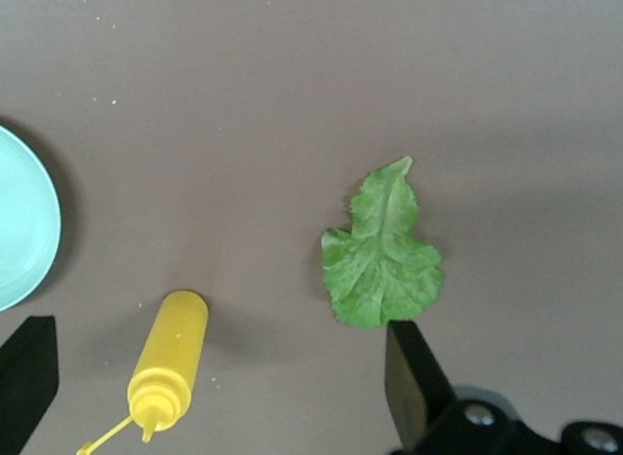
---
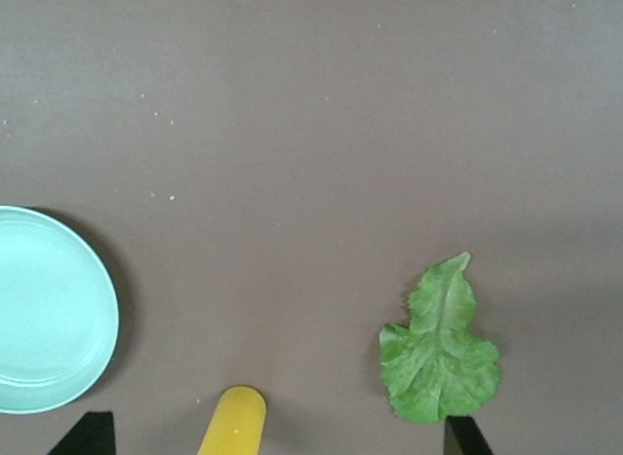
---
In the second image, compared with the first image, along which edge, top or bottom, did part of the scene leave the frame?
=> bottom
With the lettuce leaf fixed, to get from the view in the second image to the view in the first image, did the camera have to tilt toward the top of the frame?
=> no
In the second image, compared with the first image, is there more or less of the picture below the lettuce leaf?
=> less
